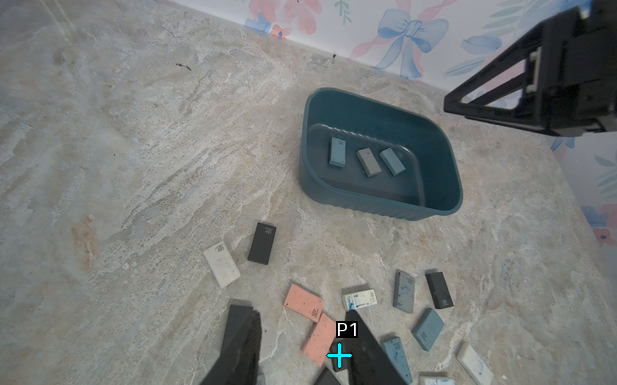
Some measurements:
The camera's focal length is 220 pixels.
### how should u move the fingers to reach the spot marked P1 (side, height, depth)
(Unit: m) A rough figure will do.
right 0.04 m; down 0.17 m; forward 0.08 m

